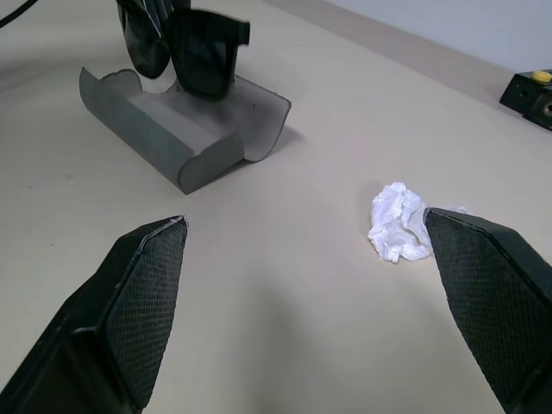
What distance is there between point [506, 108] and point [471, 256]? Use millimetres. Tell me briefly.
459 millimetres
From the camera, how far is point [471, 256]? Use millimetres. Tell me briefly.
Close to 77 millimetres.
Depth estimate for point [254, 113], please. Use millimetres. Tell me briefly.
276 millimetres.
